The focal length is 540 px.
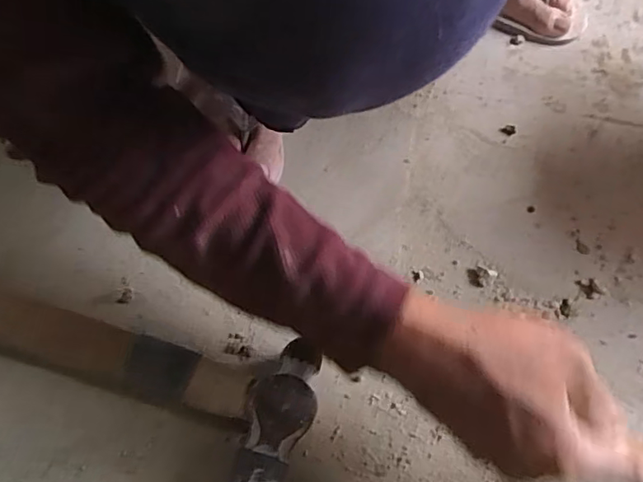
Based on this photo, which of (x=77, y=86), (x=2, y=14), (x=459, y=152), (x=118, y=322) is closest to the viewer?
(x=2, y=14)

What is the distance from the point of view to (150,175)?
0.258m

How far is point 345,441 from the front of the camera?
1.177 ft

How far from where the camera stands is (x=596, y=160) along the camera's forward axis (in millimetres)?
499

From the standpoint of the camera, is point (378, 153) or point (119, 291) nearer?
point (119, 291)

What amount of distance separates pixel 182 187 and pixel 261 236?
1.79 inches

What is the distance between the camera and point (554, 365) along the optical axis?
0.255 m

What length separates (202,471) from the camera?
1.114 feet

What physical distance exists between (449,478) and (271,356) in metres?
0.140

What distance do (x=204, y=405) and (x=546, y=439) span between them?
7.67 inches

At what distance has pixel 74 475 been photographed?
0.327 m

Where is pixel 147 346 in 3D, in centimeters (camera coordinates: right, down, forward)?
(-11.6, 7.0, 34.9)

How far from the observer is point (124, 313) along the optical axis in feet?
1.245

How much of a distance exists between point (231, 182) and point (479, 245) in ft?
0.812

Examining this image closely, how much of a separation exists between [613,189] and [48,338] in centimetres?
47.1

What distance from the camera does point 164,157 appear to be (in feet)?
0.856

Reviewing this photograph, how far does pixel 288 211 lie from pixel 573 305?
0.267 metres

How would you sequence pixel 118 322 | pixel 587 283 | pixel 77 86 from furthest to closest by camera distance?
pixel 587 283
pixel 118 322
pixel 77 86

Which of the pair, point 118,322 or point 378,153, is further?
point 378,153

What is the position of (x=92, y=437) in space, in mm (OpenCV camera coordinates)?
(-149, 127, 338)

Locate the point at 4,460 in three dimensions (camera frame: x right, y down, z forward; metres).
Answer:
(-0.199, 0.138, 0.324)

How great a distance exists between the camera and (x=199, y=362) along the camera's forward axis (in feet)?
1.136

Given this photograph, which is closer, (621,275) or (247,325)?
(247,325)
